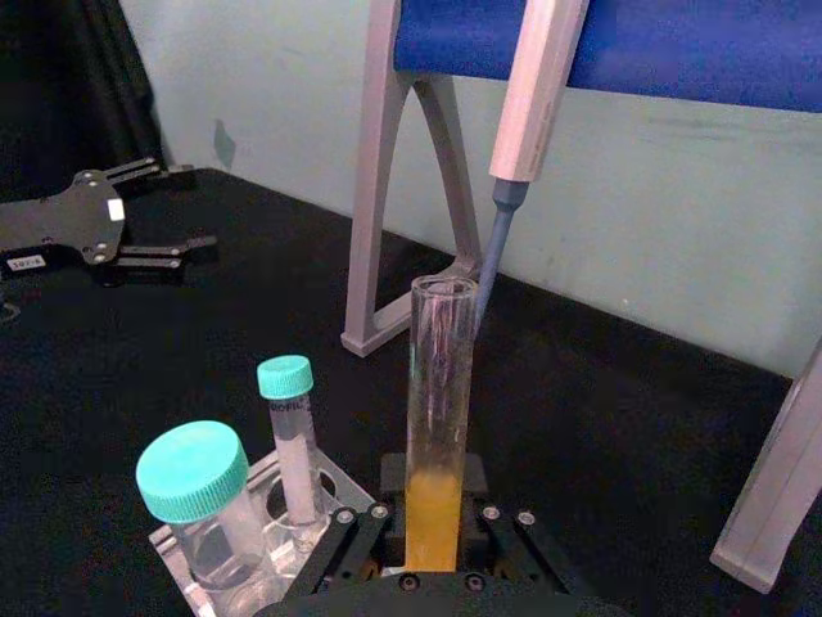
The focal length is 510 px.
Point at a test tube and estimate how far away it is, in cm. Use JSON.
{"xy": [443, 301], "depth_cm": 11.3}
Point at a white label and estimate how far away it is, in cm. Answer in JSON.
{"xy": [32, 262], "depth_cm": 30.5}
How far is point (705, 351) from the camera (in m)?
0.382
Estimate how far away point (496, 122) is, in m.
0.426
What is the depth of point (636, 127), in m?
0.351
